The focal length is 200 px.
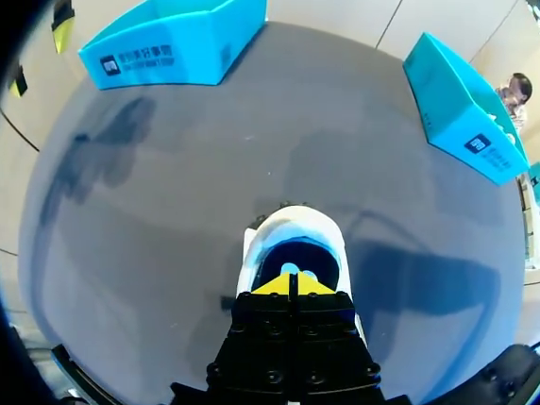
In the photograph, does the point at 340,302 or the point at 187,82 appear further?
the point at 187,82

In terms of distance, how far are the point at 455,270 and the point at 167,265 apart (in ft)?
1.462

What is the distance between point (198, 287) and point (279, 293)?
0.515 feet

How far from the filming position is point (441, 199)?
9.92 inches

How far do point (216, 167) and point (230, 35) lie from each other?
23.6 cm

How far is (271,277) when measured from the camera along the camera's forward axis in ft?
0.436

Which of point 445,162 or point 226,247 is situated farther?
point 445,162

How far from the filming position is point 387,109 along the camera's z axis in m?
0.301

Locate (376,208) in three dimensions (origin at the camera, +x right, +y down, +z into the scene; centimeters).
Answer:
(14.3, 0.8, 24.2)

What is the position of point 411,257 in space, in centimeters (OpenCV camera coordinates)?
(19.9, 8.0, 22.3)

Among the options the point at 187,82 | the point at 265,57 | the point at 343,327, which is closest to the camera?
the point at 343,327

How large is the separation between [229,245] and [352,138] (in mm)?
232

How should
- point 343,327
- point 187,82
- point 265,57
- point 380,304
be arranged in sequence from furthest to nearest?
point 265,57 > point 187,82 > point 380,304 > point 343,327

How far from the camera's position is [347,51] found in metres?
0.356

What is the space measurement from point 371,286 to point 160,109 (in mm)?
418

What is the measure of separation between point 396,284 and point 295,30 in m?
0.599

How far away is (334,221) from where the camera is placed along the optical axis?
235 millimetres

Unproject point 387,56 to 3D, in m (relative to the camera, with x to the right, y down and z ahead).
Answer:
(0.320, -0.425, 0.378)

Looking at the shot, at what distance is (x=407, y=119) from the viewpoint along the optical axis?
298 mm

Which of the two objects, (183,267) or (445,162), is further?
(445,162)

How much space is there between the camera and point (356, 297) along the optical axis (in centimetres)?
20.8

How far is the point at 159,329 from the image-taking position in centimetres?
18.5

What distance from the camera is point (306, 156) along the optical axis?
0.258 metres
